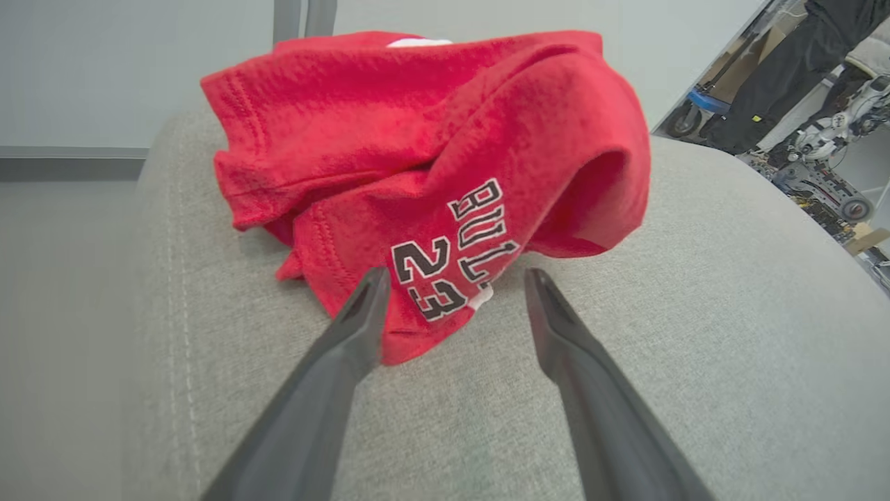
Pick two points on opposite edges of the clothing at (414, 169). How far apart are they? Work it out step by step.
Physical size ≈ 15.9 cm
Edges: (273, 234), (619, 76)
Apparent size = √((619 - 273)² + (234 - 76)²) = 380 px
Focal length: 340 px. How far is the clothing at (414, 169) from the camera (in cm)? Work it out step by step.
Depth = focal length × physical size / apparent size = 340 × 15.9 / 380 = 14.2 cm
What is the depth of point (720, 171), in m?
0.533
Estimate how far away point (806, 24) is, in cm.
148.9
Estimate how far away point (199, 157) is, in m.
0.204
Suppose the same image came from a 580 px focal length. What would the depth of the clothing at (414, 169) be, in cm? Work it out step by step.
Depth = focal length × physical size / apparent size = 580 × 15.9 / 380 = 24.3 cm
